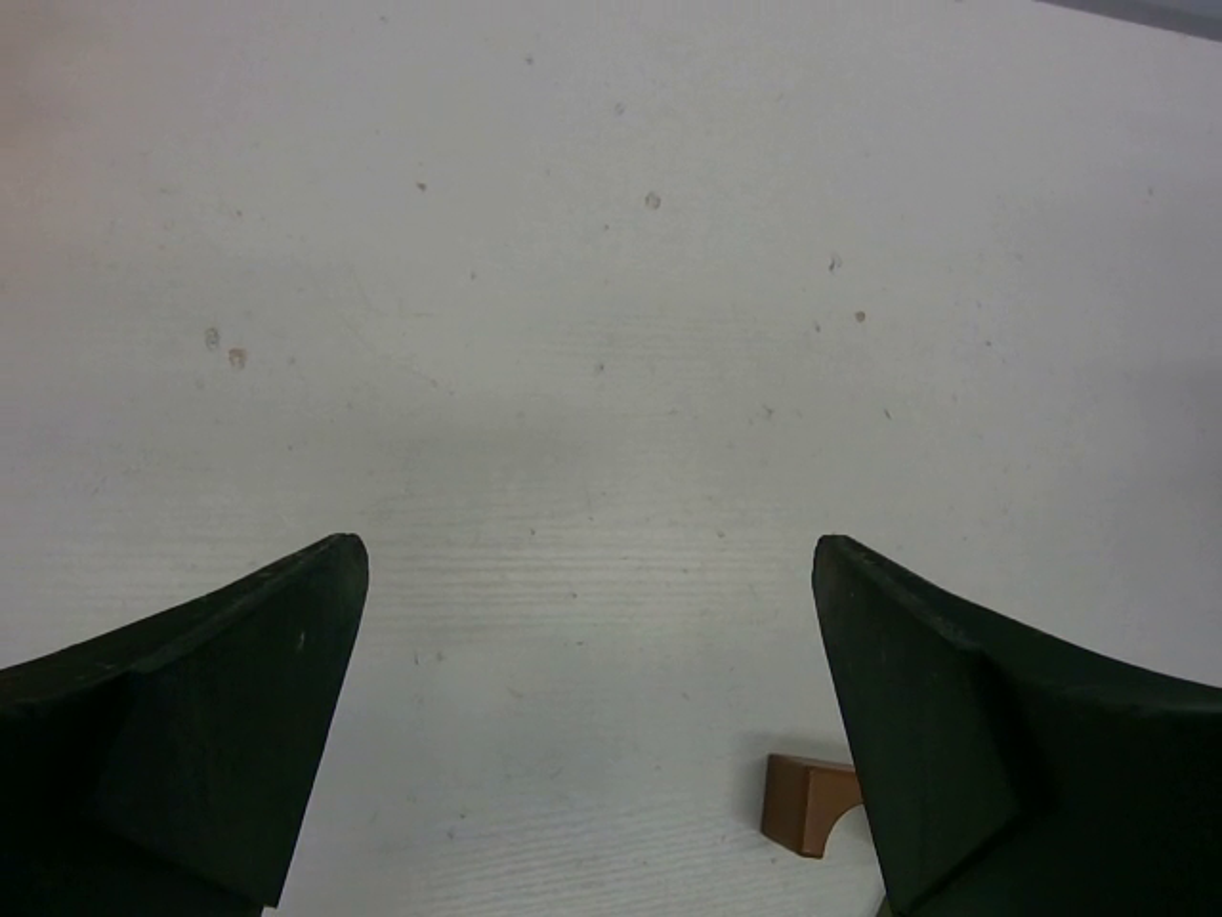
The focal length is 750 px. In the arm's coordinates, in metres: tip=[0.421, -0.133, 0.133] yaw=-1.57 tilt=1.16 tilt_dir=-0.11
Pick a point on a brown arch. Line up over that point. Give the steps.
Brown arch: pixel (812, 799)
Where the gripper would land: (507, 638)
Gap right in the picture ≈ 0.105 m
Gap up in the picture ≈ -0.055 m
Picture right, in the arm's axes = (cos(yaw), sin(yaw)) = (cos(-1.57), sin(-1.57)) = (0.001, -1.000)
Picture up, in the arm's axes = (-sin(yaw), cos(yaw)) = (1.000, 0.001)
Move = gap right × picture right + gap up × picture up = 0.105 × (0.001, -1.000) + (-0.055) × (1.000, 0.001) = (-0.055, -0.105) m
New position = tip + move = (0.421, -0.133) + (-0.055, -0.105) = (0.366, -0.238) m
Length of the move = √((-0.055)² + (-0.105)²) = 0.119 m
Lined up to begin with (within 0.02 m)? 0.119 ≥ 0.02, so no
